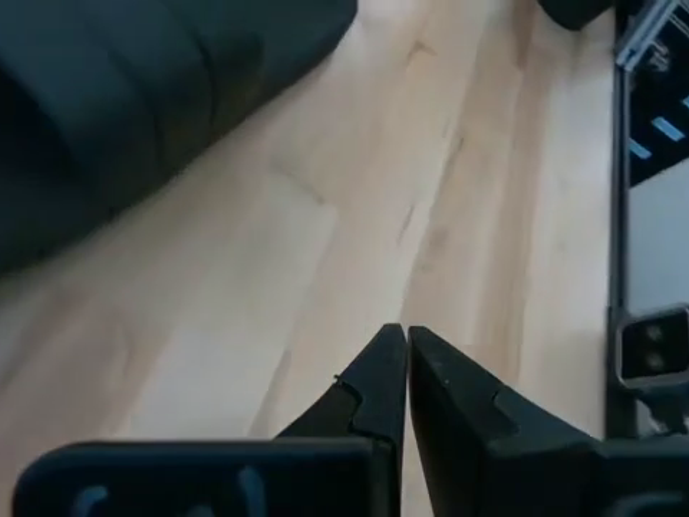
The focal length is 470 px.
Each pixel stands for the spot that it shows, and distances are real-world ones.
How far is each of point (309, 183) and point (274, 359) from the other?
0.086m

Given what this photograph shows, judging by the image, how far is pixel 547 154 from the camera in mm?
333

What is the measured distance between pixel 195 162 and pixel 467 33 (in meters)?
0.237

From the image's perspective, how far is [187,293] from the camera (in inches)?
7.21

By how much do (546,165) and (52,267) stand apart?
0.303m

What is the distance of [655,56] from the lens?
0.510m

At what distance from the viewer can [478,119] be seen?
1.006 feet

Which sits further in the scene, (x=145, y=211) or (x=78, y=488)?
(x=145, y=211)

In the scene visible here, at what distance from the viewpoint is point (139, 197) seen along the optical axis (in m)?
0.184

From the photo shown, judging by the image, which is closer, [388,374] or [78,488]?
[78,488]

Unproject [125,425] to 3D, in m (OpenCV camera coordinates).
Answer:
(-0.074, 0.057, 0.160)

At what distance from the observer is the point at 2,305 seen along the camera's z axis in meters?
0.156

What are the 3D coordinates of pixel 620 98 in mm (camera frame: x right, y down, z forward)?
(258, -149, 421)

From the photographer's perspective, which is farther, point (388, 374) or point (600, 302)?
point (600, 302)

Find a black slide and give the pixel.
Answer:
(89,99)

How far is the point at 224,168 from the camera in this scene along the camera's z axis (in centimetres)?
20.8

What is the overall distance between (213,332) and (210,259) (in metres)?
0.030

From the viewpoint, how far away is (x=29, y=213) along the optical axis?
0.159 metres
